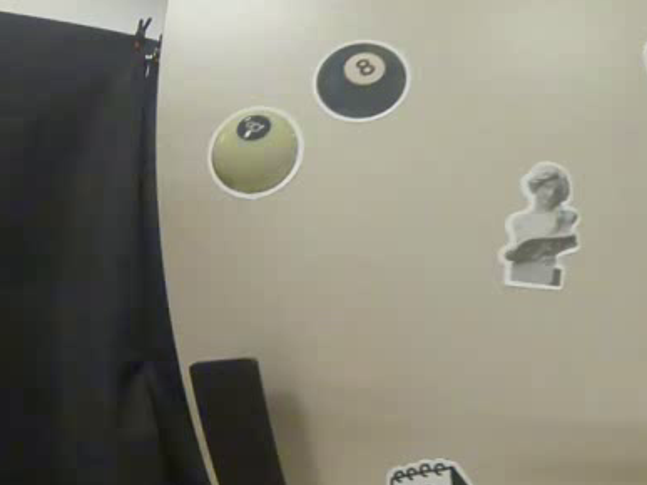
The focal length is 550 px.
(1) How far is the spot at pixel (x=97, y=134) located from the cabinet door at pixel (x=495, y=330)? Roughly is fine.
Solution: approx. 0.81 metres
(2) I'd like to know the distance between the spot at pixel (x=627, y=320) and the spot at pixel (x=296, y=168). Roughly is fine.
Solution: approx. 0.21 metres
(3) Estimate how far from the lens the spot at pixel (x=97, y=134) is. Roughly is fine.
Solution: approx. 0.85 metres
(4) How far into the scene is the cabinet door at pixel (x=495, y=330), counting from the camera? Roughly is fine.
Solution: approx. 0.27 metres
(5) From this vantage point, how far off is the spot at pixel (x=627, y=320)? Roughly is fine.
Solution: approx. 0.24 metres
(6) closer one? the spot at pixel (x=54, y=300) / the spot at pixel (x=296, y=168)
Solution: the spot at pixel (x=296, y=168)
